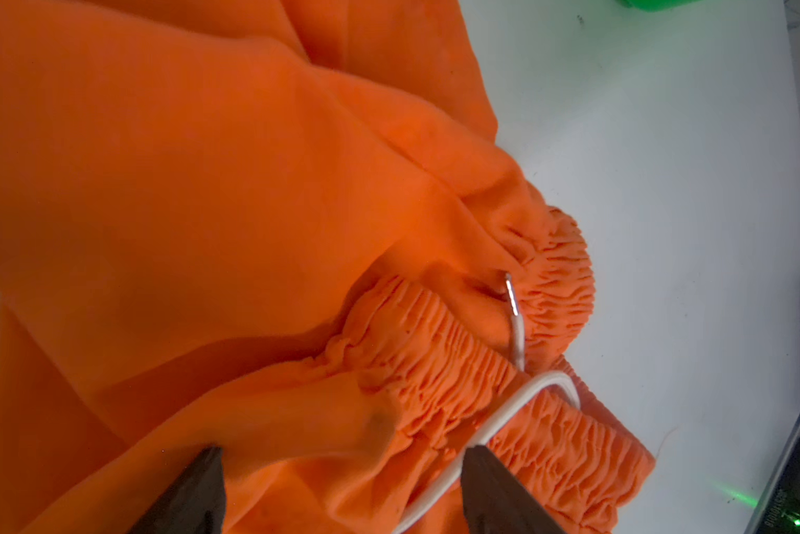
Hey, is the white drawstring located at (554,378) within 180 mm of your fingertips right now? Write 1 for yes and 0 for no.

1

